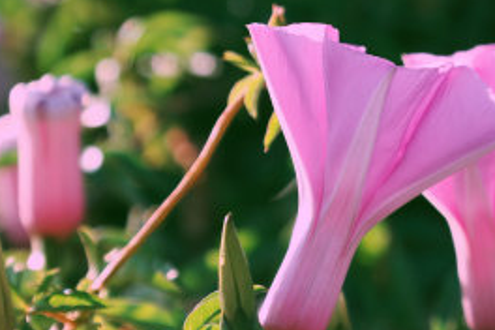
What's the depth of the flower tube seen at [359, 154] in this frame? A rough figure will do. 33 cm
Estimate the camera's range to the pink flower bud seen at [49, 154]. A rough figure will do. 40 cm
Work out which of point [47, 239] and point [317, 130] is closer to the camera. point [317, 130]
please estimate depth for point [359, 90]
A rough figure will do. 33 cm
How far from the pink flower bud seen at [49, 154] is the flower tube seen at [359, 154]? A rough figure will do. 10 cm
